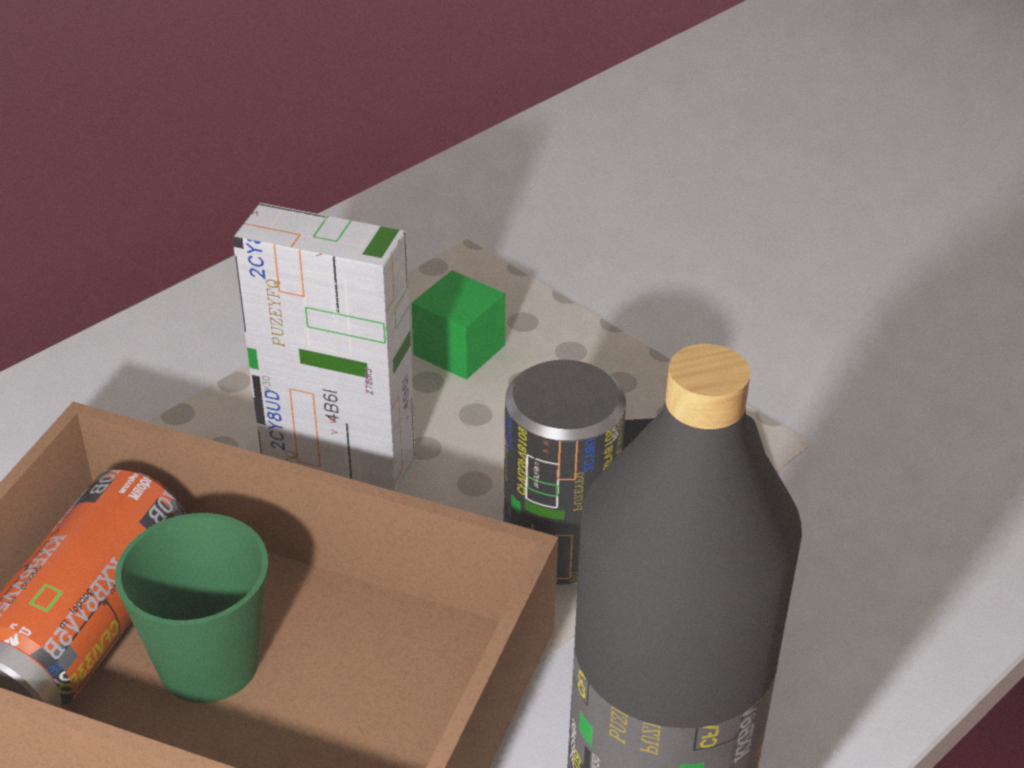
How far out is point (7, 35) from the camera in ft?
10.169

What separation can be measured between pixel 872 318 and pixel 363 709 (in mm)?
481

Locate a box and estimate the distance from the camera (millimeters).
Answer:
(328, 342), 897 millimeters

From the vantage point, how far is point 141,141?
2.808m

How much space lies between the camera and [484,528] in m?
0.838

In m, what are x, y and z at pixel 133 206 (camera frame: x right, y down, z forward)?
(-0.642, -0.301, 2.652)

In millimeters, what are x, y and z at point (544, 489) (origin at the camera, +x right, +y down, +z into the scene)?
(18, 58, 854)

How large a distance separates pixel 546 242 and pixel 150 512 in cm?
41.7

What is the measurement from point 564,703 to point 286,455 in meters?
0.245

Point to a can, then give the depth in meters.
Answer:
(559, 449), 0.832 meters

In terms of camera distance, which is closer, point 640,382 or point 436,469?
point 436,469

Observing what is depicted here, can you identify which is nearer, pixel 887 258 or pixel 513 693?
pixel 513 693

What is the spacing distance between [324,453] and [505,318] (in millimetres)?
173

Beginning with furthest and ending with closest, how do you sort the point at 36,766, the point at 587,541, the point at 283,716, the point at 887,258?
1. the point at 887,258
2. the point at 283,716
3. the point at 36,766
4. the point at 587,541

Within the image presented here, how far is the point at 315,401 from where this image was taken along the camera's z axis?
931 millimetres

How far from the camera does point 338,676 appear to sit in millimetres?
851

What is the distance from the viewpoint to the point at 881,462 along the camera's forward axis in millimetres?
991

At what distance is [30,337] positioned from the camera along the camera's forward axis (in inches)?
93.82

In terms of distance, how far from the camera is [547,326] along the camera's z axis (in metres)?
1.090
